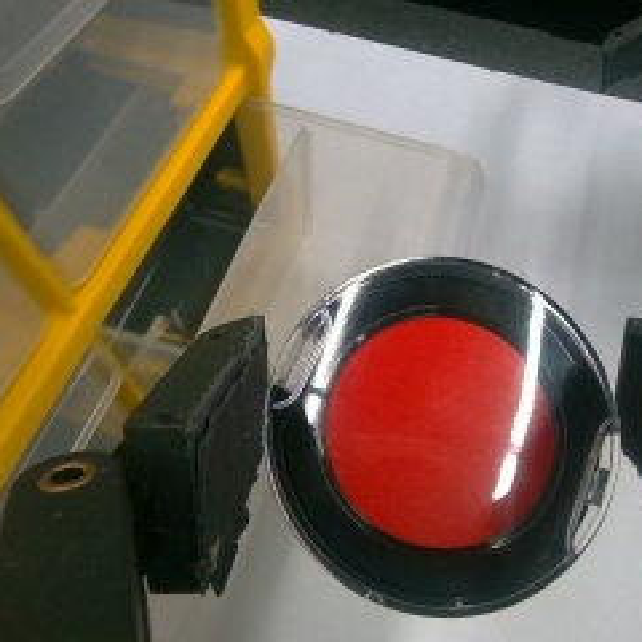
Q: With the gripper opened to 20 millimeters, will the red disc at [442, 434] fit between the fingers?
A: No.
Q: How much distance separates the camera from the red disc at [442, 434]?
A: 84 millimeters.
